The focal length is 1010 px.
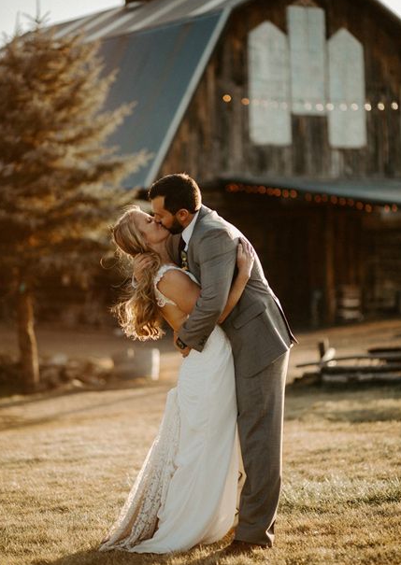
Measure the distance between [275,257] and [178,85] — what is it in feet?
17.1

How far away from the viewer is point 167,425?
5747mm

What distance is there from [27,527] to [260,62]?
19.4 meters

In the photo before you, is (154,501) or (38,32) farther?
(38,32)

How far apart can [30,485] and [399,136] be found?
2047cm

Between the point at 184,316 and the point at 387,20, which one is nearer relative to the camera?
the point at 184,316

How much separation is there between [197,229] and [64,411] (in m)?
9.40

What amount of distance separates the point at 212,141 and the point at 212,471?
1877 centimetres

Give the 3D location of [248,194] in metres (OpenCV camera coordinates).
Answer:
(1.14, -2.09, 24.06)

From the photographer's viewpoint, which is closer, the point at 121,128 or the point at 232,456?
the point at 232,456

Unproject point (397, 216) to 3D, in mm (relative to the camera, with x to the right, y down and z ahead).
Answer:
(4535, -1526, 23236)

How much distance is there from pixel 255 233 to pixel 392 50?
608 cm

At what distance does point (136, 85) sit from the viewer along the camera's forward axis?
2461 centimetres

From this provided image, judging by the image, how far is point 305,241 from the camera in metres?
25.8

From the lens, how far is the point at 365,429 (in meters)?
10.0

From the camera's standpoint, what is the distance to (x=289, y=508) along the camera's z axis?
6394 mm

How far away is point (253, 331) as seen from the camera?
17.8 feet

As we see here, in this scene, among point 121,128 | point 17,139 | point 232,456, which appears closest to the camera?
point 232,456

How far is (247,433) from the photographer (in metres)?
5.46

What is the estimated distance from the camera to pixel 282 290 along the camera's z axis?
84.2 feet

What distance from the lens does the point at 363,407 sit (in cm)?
1166

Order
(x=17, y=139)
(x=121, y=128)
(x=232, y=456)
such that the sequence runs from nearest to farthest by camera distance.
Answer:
1. (x=232, y=456)
2. (x=17, y=139)
3. (x=121, y=128)

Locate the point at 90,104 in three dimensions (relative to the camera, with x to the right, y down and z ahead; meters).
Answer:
(-1.87, -3.03, 17.15)
